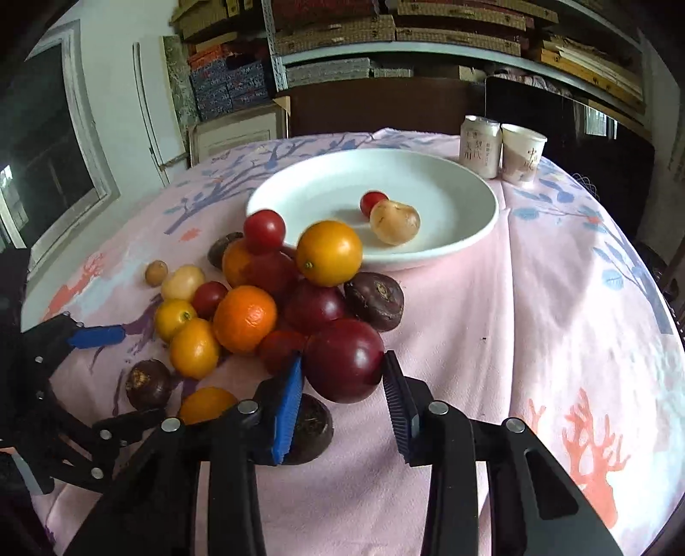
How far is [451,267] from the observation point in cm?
20.2

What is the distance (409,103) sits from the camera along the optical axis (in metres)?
0.86

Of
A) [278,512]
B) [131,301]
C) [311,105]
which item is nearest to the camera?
[278,512]

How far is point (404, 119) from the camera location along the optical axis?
91.1cm

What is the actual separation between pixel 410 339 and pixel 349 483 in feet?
0.31

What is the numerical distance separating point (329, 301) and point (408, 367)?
6.0 cm

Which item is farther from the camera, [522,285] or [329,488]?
[522,285]

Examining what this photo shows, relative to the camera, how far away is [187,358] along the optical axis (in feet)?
0.45

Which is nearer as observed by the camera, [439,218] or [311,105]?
[439,218]

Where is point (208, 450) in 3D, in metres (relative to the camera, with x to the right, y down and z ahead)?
(-0.041, 0.048, 0.061)

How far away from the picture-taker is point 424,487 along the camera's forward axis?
97 mm

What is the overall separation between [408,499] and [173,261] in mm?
312

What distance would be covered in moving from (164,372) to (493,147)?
1.451 feet

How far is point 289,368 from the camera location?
105mm

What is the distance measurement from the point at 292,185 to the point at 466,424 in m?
0.31

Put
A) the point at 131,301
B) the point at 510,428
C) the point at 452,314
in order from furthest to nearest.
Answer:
the point at 131,301, the point at 452,314, the point at 510,428

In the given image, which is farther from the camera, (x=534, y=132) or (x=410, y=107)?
(x=410, y=107)

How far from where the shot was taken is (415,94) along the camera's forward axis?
0.83 m

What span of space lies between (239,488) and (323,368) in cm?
7.1

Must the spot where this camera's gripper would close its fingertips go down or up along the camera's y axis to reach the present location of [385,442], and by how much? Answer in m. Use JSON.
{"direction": "down", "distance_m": 0.040}

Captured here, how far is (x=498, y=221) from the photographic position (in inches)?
9.52

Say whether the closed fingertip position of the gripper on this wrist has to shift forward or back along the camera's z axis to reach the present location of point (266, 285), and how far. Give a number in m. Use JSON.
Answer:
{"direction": "forward", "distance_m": 0.031}

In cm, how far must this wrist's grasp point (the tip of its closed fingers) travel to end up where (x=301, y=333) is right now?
3.6

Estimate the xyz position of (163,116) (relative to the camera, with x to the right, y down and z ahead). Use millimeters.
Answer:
(-992, -968, 939)

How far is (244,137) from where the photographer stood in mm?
1076

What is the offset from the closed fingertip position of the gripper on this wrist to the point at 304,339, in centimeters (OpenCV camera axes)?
(-2.3, -1.0, 1.6)

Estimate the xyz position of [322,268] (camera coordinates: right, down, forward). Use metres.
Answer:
(-0.011, -0.012, 0.135)
